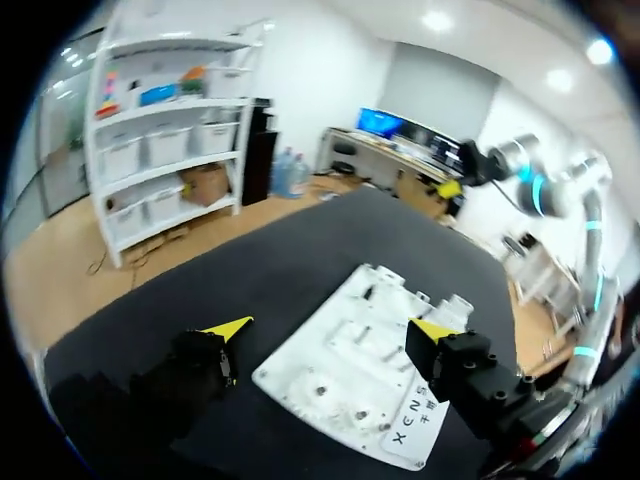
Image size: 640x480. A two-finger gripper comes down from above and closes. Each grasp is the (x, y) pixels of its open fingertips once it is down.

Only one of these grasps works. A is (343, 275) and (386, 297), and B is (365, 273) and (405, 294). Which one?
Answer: B

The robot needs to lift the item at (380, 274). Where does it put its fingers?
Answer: [[371, 271], [401, 293]]

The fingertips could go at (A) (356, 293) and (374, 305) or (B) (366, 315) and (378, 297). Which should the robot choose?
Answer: A

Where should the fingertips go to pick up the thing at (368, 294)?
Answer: [[354, 296], [373, 304]]

